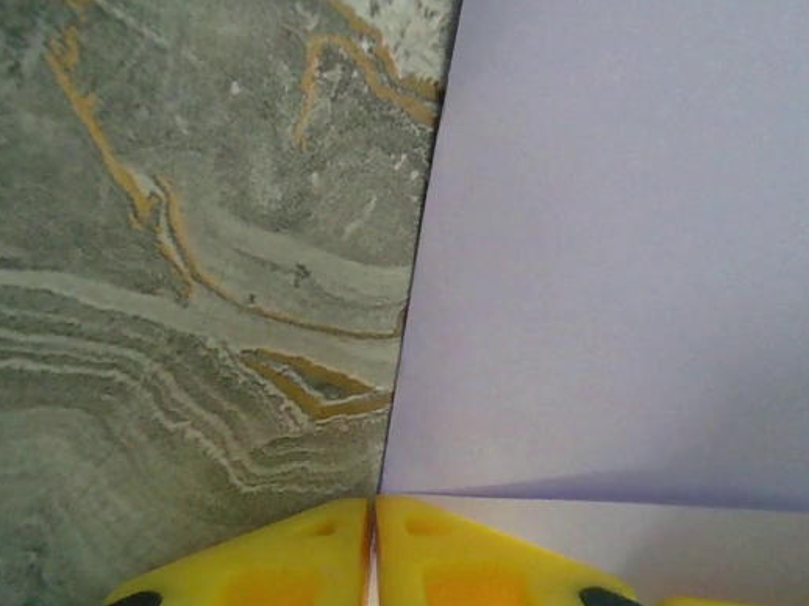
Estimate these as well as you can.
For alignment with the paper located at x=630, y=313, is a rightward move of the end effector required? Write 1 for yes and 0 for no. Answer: 1
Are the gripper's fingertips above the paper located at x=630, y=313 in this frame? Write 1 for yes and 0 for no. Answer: 0.
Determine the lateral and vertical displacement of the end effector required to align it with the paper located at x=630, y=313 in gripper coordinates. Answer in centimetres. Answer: To center the paper located at x=630, y=313 on the tool axis, the gripper moves 4.0cm to the right and 2.9cm up.
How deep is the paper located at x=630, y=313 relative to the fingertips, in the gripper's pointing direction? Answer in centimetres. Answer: In the gripper's forward direction, the gap from the tips to the paper located at x=630, y=313 measures 1.6cm.
